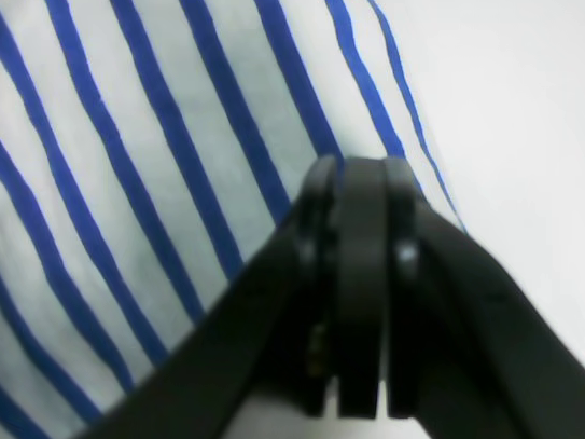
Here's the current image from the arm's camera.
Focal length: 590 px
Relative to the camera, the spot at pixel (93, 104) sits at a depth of 22.0 centimeters.
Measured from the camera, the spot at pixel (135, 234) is 21.5 centimeters away.
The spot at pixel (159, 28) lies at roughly 21.6 centimeters from the camera.
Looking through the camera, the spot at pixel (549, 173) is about 19.3 centimeters away.
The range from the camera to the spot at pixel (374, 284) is 8.8 centimeters.
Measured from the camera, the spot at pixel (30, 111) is 22.4 centimeters away.
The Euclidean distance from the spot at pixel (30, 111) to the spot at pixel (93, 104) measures 2.3 centimeters.
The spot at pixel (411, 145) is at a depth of 19.9 centimeters.
